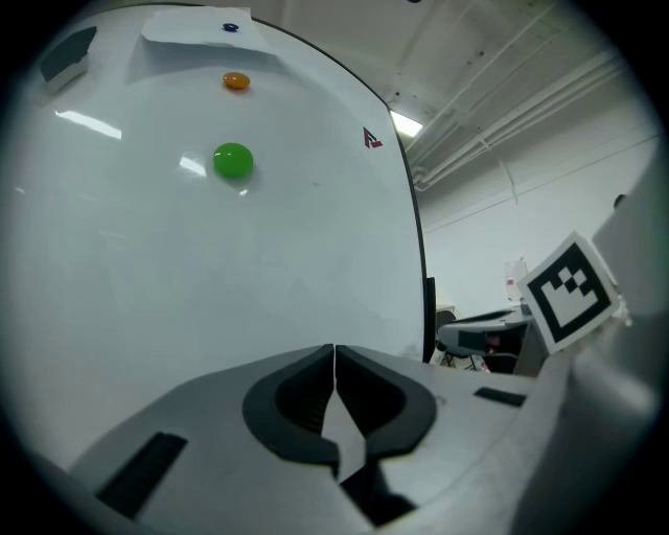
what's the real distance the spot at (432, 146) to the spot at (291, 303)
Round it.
3.34 meters.
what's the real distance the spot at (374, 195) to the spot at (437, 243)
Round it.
3.32 meters.
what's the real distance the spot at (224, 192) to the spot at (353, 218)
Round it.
0.13 meters.
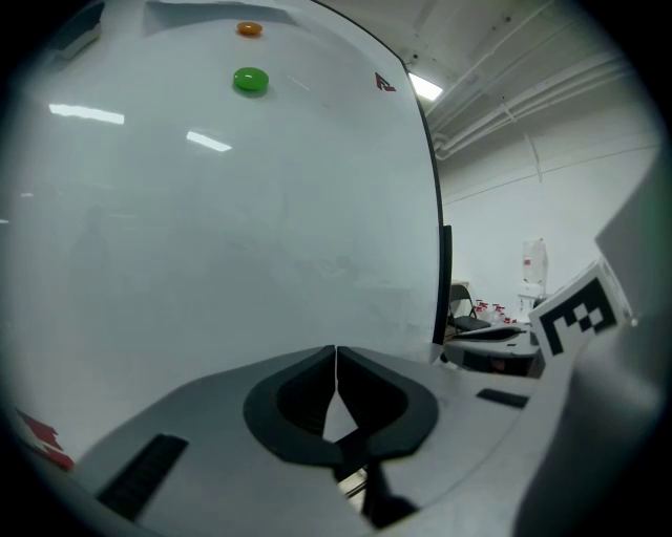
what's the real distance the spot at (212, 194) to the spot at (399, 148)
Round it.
0.25 meters.
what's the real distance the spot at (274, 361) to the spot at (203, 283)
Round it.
0.06 meters.
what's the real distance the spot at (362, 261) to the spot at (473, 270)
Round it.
3.06 meters.
